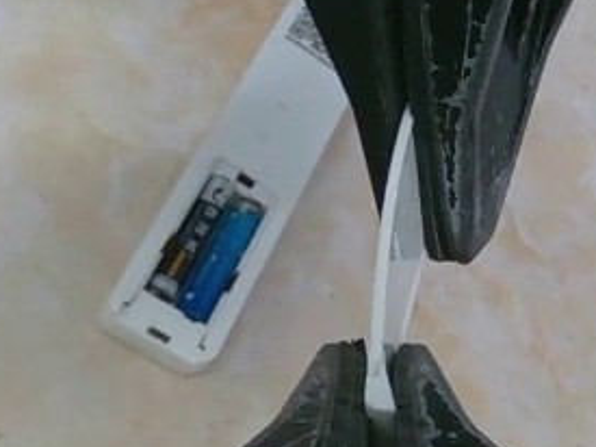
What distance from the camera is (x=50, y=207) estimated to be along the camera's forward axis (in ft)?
0.969

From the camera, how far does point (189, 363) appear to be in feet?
0.912

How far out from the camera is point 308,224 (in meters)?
0.328

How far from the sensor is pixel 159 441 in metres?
0.284

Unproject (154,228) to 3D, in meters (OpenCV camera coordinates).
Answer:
(-0.042, 0.002, 0.286)

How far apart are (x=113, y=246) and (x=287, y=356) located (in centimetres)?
6.5

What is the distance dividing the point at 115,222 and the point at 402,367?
189mm

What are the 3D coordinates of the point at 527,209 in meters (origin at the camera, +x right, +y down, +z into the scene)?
(0.092, -0.006, 0.368)

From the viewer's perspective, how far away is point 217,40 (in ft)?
1.109

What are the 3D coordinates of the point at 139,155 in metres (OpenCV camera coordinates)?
(-0.050, -0.022, 0.313)

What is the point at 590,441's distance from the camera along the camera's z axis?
0.343 m

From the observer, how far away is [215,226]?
0.293 meters

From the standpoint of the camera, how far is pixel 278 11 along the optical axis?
0.353 m

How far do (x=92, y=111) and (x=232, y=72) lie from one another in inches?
2.08

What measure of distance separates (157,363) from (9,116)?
0.089m

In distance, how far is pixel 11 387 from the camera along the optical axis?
27.4cm

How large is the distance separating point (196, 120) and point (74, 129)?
41mm
